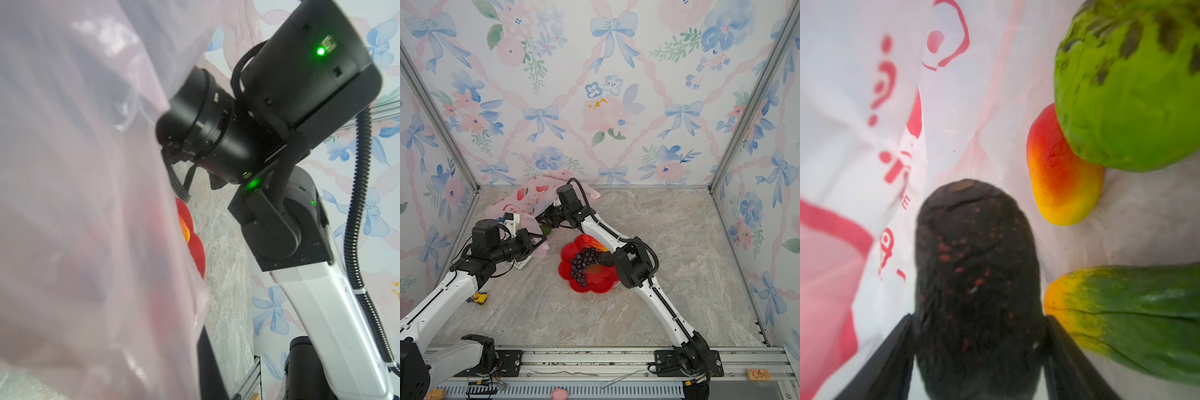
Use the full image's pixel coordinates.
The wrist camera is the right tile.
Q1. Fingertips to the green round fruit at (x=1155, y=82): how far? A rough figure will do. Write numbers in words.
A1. ten centimetres

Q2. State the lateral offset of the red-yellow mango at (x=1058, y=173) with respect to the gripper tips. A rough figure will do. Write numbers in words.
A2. five centimetres to the right

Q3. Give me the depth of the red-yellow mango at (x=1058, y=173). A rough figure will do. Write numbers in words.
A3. fourteen centimetres

